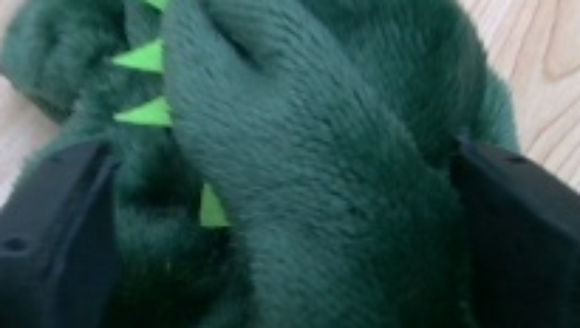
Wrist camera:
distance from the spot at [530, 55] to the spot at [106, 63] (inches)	5.3
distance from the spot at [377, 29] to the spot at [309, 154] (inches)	0.9
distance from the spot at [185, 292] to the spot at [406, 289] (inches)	1.5
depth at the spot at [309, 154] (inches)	3.1
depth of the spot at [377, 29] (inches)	3.4
